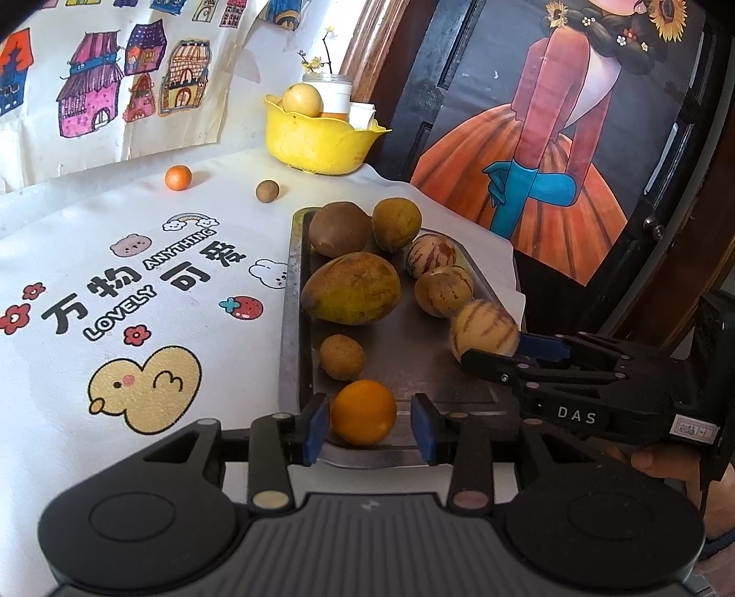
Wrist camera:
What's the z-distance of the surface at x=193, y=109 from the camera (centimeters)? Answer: approximately 34.1 centimeters
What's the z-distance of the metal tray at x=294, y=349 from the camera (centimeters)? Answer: approximately 19.7 centimeters
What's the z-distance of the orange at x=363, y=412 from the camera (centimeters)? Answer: approximately 15.9 centimeters
